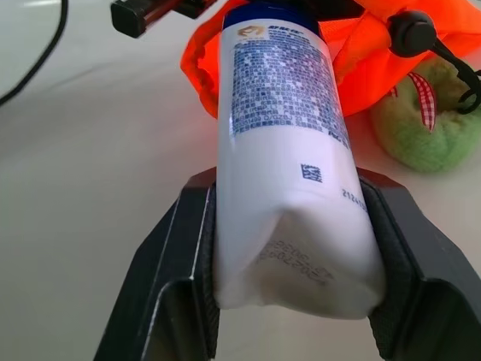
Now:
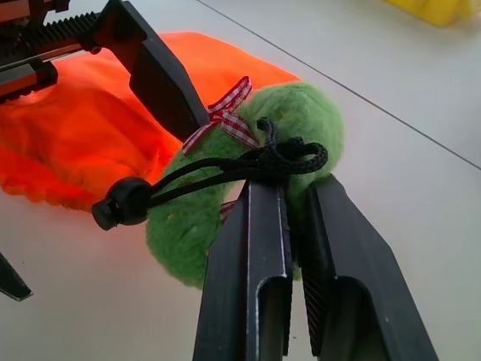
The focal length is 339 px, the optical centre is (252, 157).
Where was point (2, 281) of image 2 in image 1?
moved
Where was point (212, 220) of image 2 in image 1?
moved
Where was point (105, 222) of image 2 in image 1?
moved
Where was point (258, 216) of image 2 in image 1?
on the gripper
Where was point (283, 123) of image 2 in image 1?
moved
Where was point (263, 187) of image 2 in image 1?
on the gripper
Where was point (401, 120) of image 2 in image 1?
out of view
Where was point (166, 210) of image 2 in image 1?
moved
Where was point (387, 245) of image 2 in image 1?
on the gripper
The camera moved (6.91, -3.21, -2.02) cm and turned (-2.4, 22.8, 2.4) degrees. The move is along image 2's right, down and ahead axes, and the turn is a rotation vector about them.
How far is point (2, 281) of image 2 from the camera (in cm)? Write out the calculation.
Match in image 1: it moved, so can't triangulate
Estimated depth: about 9.0 cm
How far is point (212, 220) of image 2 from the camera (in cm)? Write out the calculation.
Match in image 1: it moved, so can't triangulate
Estimated depth: about 9.7 cm
